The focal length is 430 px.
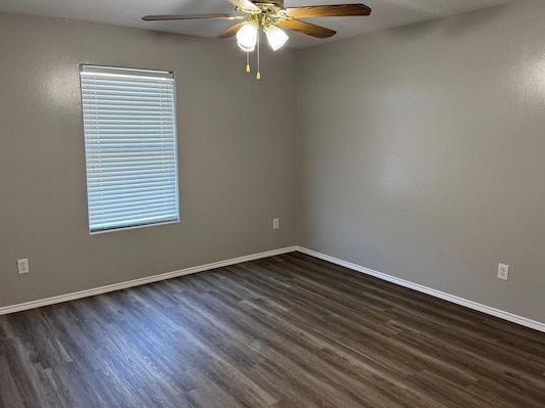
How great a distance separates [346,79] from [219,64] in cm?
130

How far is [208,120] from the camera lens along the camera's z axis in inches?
170

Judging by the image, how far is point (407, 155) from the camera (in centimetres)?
396

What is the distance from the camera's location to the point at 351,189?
14.8ft

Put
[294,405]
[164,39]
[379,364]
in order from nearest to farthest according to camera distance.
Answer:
[294,405] → [379,364] → [164,39]

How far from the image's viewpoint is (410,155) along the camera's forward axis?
393 centimetres

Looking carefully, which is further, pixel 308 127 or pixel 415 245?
pixel 308 127

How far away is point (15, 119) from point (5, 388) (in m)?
1.98

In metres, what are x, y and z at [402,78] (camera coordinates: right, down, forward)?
(1.16, -1.14, 3.91)

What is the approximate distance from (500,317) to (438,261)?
625 millimetres

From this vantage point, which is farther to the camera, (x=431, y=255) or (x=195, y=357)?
(x=431, y=255)

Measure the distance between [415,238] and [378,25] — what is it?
1.94m

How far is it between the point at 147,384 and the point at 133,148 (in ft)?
7.16

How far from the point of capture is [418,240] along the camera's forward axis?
3972mm

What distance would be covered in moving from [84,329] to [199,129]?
213 cm

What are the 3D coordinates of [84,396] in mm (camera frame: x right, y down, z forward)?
(-1038, 1061, 2363)

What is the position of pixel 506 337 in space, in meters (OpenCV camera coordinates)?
(1.63, 0.93, 3.12)

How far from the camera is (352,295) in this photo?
3887 millimetres

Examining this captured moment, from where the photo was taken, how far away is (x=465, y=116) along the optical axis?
349 cm

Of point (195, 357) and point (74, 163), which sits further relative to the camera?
point (74, 163)

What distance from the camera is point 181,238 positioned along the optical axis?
14.2ft

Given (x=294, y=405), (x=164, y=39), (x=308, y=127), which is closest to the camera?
(x=294, y=405)

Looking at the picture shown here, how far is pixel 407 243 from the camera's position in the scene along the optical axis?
407 cm
